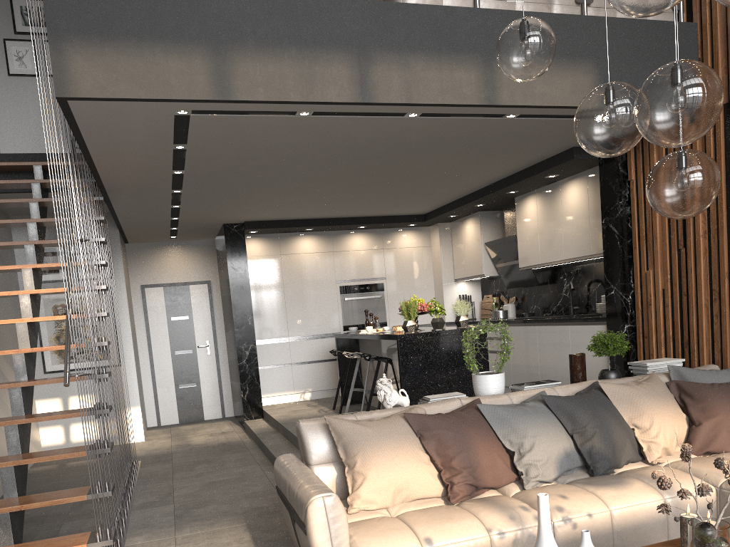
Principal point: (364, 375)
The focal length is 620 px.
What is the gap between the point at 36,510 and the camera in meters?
5.12

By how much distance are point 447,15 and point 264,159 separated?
69.0 inches

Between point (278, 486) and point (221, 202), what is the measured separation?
4.09m

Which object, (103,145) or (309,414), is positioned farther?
(309,414)

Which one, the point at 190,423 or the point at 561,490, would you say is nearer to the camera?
the point at 561,490

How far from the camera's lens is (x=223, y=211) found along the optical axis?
275 inches

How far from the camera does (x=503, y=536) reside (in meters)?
2.82

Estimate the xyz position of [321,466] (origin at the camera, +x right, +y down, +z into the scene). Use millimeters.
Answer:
(-236, 492, 3362)

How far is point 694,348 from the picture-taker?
15.9ft

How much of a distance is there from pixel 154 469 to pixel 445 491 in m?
3.94

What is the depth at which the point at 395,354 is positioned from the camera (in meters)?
6.64

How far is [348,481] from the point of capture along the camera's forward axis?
3192 mm

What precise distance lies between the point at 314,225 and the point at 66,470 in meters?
4.14

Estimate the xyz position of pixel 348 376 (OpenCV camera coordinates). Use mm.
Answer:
(-192, 16, 7169)

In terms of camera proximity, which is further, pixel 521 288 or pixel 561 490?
pixel 521 288

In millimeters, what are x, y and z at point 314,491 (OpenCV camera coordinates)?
(-218, 508, 2710)

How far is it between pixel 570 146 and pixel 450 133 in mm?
1352

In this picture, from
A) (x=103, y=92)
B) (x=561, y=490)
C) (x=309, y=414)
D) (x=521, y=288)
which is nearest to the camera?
(x=561, y=490)

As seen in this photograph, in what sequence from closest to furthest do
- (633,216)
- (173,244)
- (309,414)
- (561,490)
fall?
(561,490), (633,216), (309,414), (173,244)

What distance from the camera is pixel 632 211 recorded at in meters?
5.33

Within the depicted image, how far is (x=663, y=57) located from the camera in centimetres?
444

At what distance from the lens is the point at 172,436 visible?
26.5ft

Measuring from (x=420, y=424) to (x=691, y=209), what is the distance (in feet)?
5.45
